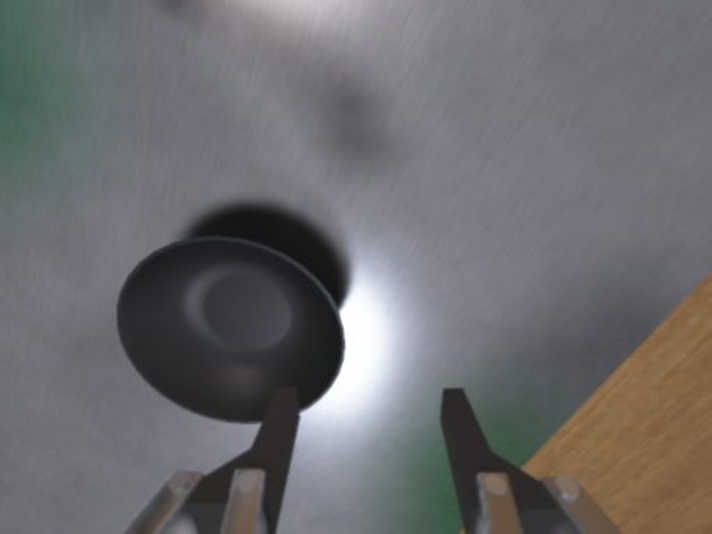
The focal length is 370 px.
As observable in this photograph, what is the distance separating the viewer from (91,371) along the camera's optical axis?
370mm

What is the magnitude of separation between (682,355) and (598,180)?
1587 millimetres

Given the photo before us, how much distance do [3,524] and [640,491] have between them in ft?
7.588

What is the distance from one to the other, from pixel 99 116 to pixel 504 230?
0.315m

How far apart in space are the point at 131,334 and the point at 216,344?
7.1 centimetres

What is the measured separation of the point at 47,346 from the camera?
0.357 m

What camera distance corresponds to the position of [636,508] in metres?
1.799

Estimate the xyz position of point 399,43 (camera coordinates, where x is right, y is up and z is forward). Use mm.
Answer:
(29, 147, 244)

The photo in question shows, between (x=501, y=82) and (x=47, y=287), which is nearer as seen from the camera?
(x=501, y=82)

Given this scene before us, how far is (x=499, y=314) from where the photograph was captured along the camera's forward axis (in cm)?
33.3

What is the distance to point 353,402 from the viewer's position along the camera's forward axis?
381 millimetres

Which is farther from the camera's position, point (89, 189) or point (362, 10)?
point (89, 189)

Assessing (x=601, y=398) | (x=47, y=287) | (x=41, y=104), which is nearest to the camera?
(x=41, y=104)

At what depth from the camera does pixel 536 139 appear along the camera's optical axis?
0.880ft

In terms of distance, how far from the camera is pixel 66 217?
0.984 feet

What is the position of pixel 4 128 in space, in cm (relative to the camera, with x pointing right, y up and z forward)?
(-25.7, 10.1, 27.1)

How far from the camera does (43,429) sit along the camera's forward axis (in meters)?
0.406
